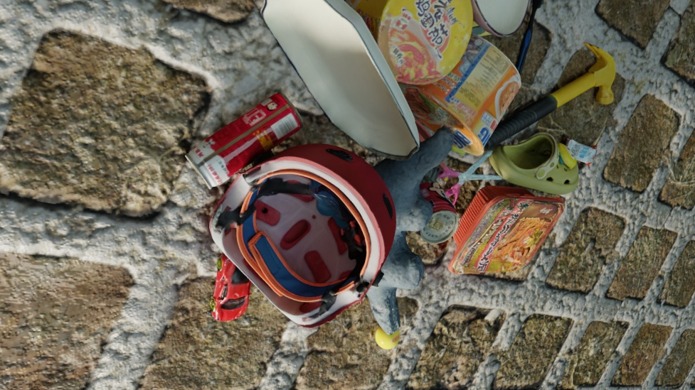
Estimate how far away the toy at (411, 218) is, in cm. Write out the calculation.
Opposite edges: (434, 133), (390, 334)
Real size ≈ 28.6 cm
Size in the image = √((434 - 390)² + (334 - 133)²) = 206 px
Focal length ≈ 650 px
Distance = focal length · real size / size in the image = 650 · 28.6 / 206 = 90.2 cm
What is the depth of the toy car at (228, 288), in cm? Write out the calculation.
Opposite edges: (225, 255), (215, 320)
Real size ≈ 8.6 cm
Size in the image = √((225 - 215)² + (320 - 255)²) = 66 px
Distance = focal length · real size / size in the image = 650 · 8.6 / 66 = 84.7 cm
